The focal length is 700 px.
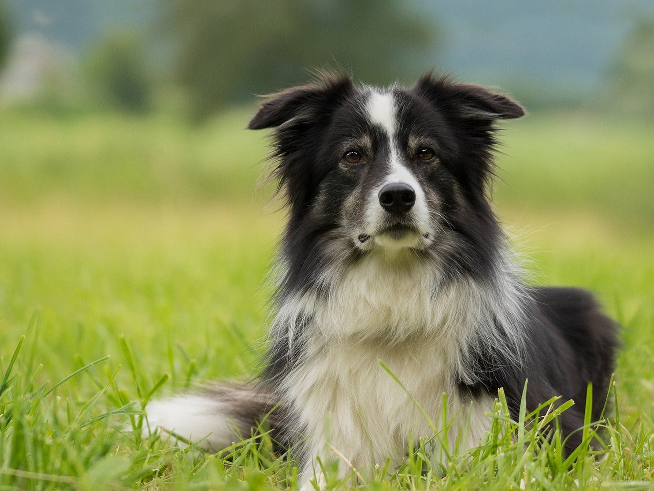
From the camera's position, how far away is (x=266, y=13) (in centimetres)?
1520

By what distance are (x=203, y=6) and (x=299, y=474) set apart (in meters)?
14.1

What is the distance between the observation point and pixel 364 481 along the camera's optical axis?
2651 mm

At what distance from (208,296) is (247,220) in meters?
5.99

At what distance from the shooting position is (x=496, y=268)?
3.31 meters

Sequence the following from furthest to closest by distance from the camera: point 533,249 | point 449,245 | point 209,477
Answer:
point 533,249 > point 449,245 > point 209,477

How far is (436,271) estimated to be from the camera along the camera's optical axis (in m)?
3.21

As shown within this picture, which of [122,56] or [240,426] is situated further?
[122,56]

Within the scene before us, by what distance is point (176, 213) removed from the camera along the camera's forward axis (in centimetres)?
1338

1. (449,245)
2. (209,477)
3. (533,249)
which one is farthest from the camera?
(533,249)

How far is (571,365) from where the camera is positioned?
3.78 metres

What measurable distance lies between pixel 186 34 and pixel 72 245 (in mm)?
7101

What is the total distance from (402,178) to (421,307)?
593 mm

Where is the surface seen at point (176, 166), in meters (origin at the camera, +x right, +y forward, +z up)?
(-3.52, 16.29, 1.83)

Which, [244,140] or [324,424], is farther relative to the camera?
[244,140]

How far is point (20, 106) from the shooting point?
16633 mm

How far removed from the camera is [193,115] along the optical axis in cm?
1678

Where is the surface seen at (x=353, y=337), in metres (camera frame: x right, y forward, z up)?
(0.12, 3.20, -0.42)

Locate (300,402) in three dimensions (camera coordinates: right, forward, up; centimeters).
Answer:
(-12, 316, -71)

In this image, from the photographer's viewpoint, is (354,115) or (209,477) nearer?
(209,477)

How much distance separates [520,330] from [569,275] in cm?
460

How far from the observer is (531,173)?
1821cm

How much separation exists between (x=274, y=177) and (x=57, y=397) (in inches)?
59.2
